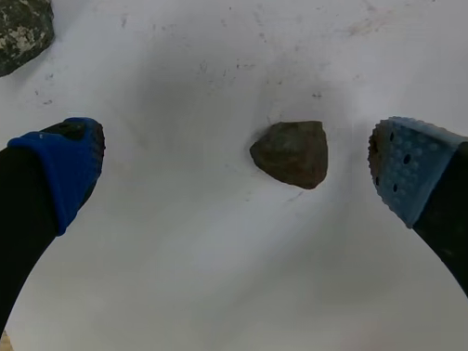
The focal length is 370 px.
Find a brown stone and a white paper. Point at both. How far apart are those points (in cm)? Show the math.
Brown stone: at (289, 154), depth ~ 11.1 cm
White paper: at (213, 278), depth ~ 16.0 cm
Gap in the image plane ~ 6.1 cm
Depth gap = 16.0 - 11.1 = 4.9 cm
Distance = sqrt(gap in the image plane**2 + depth gap**2) = sqrt(6.1**2 + 4.9**2) = 7.8 cm
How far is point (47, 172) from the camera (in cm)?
8.8
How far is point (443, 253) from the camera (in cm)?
8.5
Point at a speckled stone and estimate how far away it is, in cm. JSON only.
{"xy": [9, 27], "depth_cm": 10.3}
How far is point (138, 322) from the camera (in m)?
0.175
